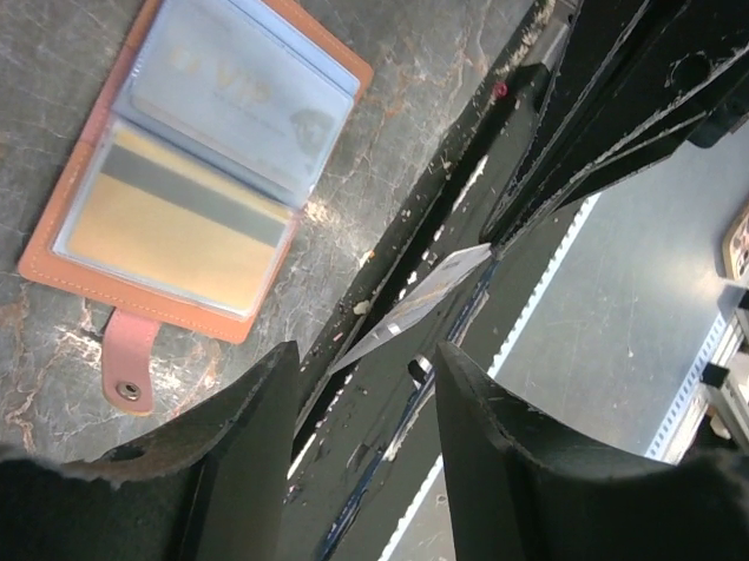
From the wrist camera's view, which side of the pale VIP card @ column 243, row 96 faces away from the gripper: left or right?

left

To move the orange-yellow card @ column 165, row 217 away from the middle of the image, do I slide it left or right?

left

After a left-right mirror of this image, would the orange-yellow card @ column 165, row 217 sit in the left or right half?

right

